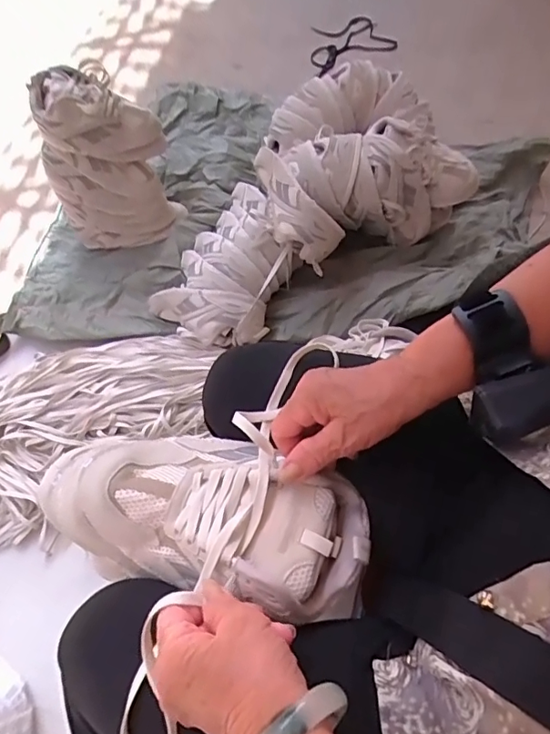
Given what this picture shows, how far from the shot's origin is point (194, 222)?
1099 millimetres

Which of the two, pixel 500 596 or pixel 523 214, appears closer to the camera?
pixel 500 596

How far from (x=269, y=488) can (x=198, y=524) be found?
5.6cm

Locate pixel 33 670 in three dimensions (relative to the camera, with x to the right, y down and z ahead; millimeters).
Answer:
(-331, 416, 703)

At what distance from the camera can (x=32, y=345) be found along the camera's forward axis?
984mm

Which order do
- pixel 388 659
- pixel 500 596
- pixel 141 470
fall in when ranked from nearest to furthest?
pixel 500 596
pixel 388 659
pixel 141 470

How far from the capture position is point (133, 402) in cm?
81.2

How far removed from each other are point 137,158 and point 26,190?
1.430 ft

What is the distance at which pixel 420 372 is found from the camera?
33.0 centimetres

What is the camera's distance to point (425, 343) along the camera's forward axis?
0.332 m

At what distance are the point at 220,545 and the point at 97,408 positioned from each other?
50.9 centimetres

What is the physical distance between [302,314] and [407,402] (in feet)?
2.058

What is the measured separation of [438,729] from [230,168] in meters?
1.095

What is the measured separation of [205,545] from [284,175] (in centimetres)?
67.4

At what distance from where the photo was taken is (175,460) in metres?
0.415

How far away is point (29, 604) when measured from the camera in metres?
0.752

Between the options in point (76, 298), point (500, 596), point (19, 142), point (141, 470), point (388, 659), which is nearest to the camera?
point (500, 596)

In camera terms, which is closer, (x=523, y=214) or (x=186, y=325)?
(x=186, y=325)

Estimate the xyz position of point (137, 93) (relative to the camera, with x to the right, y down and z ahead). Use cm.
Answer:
(-39.0, -77.3, 144.9)

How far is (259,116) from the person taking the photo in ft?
4.309

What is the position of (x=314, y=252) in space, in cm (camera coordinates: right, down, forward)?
(6.8, -19.5, 87.5)

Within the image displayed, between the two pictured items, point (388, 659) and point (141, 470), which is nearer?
point (388, 659)

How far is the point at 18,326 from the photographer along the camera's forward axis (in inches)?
39.04
